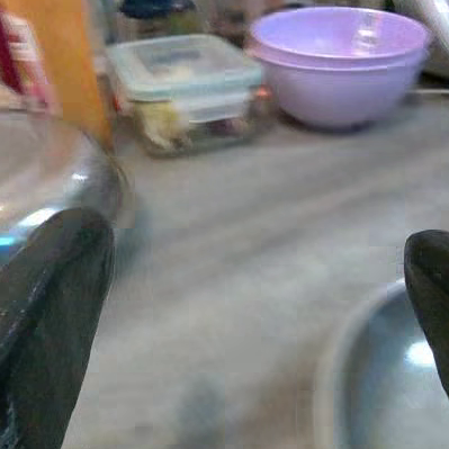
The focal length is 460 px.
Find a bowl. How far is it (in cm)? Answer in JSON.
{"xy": [306, 36], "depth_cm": 42.2}
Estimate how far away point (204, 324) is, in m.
0.202
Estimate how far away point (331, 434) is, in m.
0.132
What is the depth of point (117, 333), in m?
0.199
